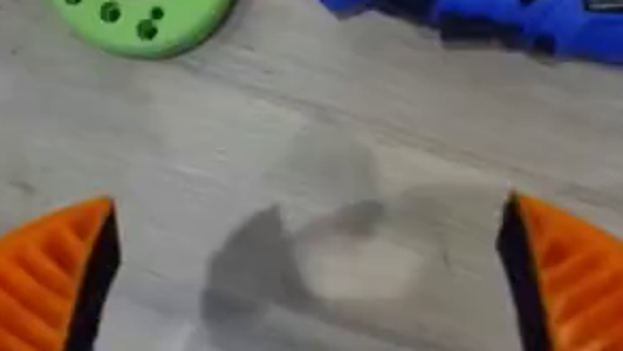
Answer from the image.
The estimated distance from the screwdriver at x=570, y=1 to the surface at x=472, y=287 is 13.3 centimeters.
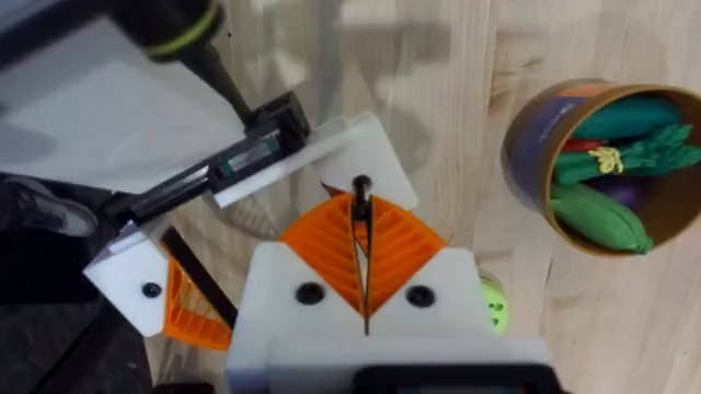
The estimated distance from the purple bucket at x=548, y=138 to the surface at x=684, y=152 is 9.2 centimeters.
